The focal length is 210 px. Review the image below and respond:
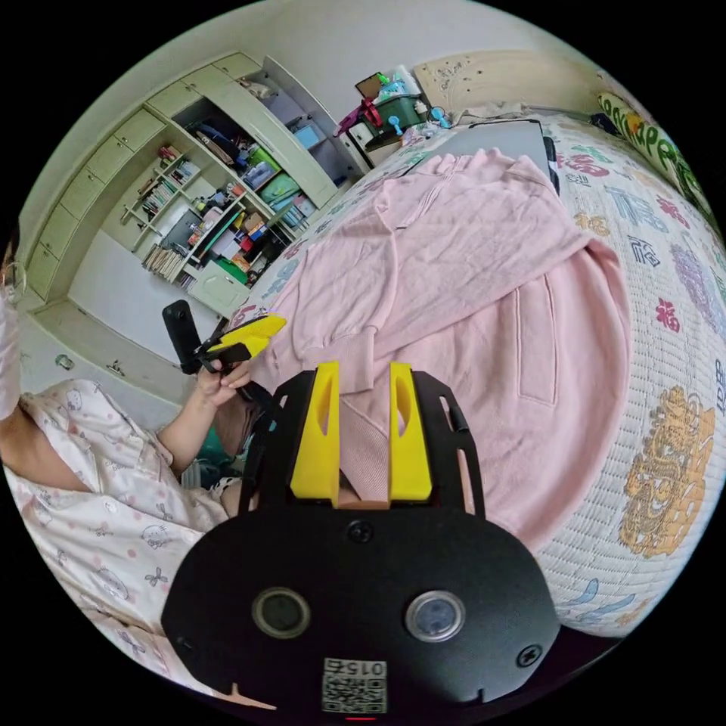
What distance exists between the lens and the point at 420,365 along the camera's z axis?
364mm

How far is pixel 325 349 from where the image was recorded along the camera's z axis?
0.506m
